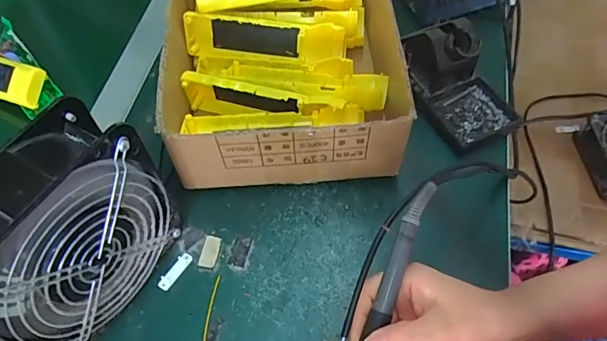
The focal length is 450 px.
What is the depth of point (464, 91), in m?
0.407
